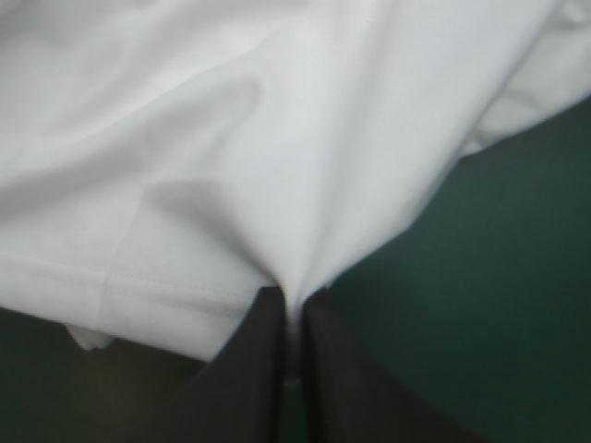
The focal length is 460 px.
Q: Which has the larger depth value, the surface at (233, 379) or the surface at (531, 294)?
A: surface at (531, 294)
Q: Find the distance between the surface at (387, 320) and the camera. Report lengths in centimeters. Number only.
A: 19.7
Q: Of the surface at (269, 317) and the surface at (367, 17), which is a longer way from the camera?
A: surface at (367, 17)
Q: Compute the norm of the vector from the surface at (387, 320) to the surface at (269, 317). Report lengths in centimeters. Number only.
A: 11.4
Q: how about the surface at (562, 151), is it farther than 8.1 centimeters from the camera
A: yes
